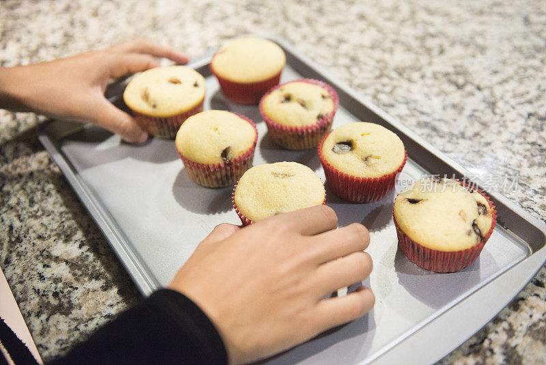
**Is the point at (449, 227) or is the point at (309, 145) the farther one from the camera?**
The point at (309, 145)

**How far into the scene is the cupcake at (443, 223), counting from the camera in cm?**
Around 33.7 centimetres

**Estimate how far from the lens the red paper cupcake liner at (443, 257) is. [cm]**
Around 33.5 centimetres

